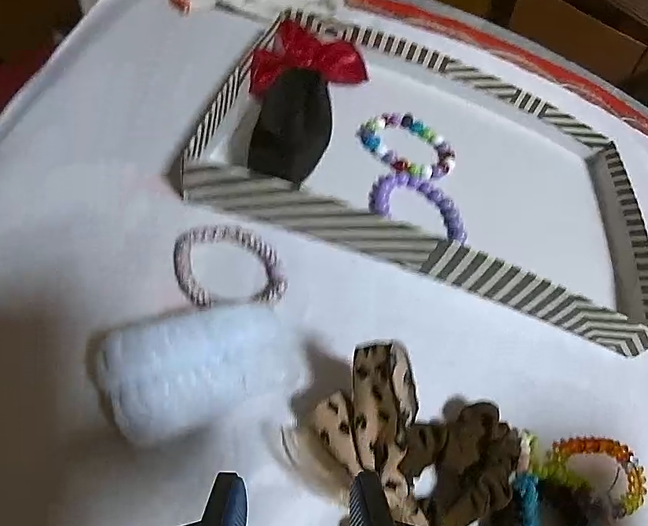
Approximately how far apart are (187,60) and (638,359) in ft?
1.395

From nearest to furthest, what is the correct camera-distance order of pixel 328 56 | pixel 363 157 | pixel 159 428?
pixel 159 428 < pixel 363 157 < pixel 328 56

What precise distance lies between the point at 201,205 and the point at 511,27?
88.5 centimetres

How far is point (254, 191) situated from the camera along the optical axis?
0.858ft

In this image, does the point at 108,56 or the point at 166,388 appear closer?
the point at 166,388

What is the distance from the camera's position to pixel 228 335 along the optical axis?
20.1cm

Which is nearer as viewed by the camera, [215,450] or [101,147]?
[215,450]

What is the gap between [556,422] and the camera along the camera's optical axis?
0.252 meters

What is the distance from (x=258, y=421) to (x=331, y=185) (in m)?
0.161

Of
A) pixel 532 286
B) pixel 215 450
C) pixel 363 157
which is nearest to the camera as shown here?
pixel 215 450

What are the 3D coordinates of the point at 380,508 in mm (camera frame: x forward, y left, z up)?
(94, -13, -52)

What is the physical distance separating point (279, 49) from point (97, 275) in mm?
242

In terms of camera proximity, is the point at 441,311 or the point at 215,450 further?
the point at 441,311

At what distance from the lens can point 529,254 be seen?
0.324 meters

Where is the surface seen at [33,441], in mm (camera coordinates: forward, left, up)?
(182, 134, -76)

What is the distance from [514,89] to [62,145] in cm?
37.1

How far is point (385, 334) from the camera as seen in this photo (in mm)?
258

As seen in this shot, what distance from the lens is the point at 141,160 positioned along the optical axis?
0.963ft

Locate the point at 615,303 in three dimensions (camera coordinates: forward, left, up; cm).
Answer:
(32.4, -22.5, -2.0)

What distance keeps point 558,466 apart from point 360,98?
0.995ft

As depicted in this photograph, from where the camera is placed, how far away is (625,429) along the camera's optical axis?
26.4cm

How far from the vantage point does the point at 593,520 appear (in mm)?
208

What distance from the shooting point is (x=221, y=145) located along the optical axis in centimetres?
31.3
